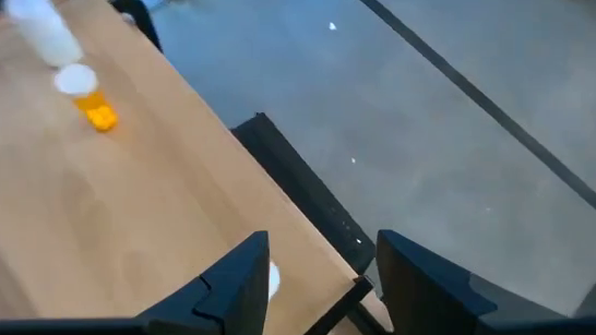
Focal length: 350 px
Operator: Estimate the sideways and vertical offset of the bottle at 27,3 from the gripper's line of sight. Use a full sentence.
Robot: The lateral and vertical move bringing the gripper in line with the bottle at 27,3 is 226 mm left and 92 mm up.
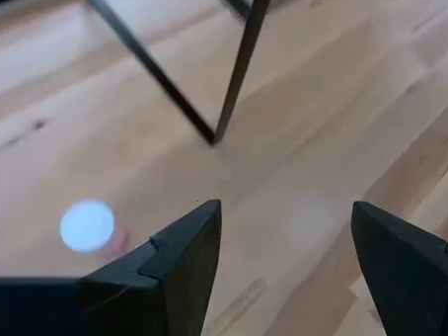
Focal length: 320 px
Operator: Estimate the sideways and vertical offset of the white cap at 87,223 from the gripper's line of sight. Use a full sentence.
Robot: The lateral and vertical move bringing the gripper in line with the white cap at 87,223 is 102 mm left and 32 mm down.
